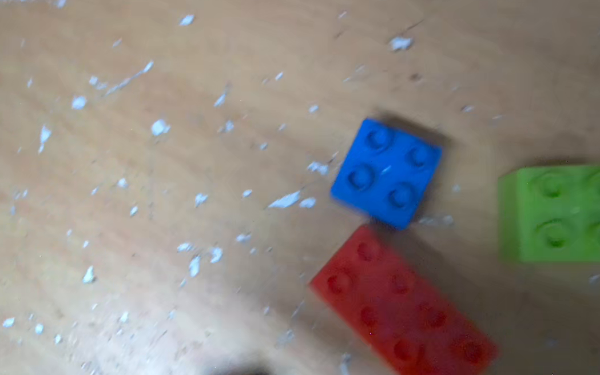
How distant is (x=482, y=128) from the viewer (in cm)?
18.0

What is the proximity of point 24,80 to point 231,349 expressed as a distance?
0.586 feet

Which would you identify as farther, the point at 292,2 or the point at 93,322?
the point at 292,2

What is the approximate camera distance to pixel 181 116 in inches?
7.42

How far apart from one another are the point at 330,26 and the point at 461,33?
0.055 metres

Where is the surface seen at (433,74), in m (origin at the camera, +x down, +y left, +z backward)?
(-0.044, -0.054, -0.185)

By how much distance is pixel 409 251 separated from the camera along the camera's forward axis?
172mm

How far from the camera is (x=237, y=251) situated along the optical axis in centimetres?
17.6

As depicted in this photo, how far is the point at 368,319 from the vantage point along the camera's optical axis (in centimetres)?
14.8

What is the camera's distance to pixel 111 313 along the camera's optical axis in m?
0.173

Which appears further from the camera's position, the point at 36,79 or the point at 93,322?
the point at 36,79

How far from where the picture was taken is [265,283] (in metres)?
0.173

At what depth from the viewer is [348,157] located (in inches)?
6.31

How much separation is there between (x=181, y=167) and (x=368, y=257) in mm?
96

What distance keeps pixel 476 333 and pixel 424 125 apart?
0.081 m

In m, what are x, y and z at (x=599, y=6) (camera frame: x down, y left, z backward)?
(-0.066, -0.116, -0.187)

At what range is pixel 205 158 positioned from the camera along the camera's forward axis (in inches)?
7.26

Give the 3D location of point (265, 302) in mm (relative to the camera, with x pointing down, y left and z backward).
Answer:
(49, 16, -171)

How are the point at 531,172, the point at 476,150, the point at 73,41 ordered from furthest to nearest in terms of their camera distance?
the point at 73,41, the point at 476,150, the point at 531,172

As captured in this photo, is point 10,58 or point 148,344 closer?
point 148,344

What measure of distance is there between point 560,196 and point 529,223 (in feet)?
0.039

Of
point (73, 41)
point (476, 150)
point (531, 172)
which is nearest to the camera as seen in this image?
point (531, 172)

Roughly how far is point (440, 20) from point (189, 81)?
4.55 inches
